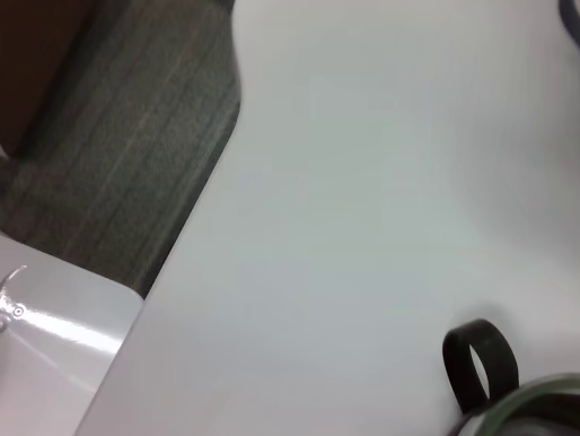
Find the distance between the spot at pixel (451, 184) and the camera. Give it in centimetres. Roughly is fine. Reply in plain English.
Roughly 27 cm.
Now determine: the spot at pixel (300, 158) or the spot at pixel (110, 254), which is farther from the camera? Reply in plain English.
Farther: the spot at pixel (110, 254)
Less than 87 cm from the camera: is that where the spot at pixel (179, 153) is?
no
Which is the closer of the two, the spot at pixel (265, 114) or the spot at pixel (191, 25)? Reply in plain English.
I'd say the spot at pixel (265, 114).
